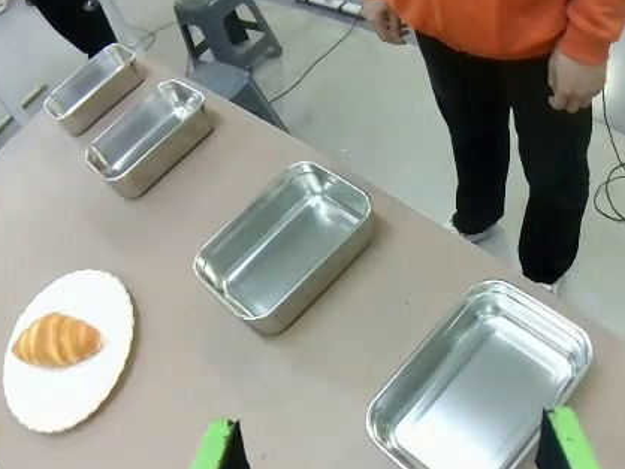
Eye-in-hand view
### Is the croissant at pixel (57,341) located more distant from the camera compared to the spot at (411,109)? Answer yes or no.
no

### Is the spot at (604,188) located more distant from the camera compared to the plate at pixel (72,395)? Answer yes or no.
yes

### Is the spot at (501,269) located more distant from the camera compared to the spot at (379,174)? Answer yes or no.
no

